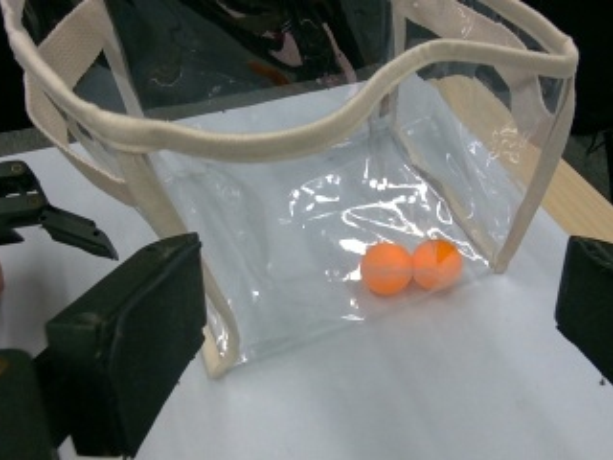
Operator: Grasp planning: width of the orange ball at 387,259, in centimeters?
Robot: Approximately 3.8 centimeters
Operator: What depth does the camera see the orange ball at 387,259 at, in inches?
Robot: Approximately 12.5 inches
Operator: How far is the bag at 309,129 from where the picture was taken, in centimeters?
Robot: Approximately 13.1 centimeters
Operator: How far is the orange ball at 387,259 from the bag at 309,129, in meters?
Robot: Approximately 0.200 meters
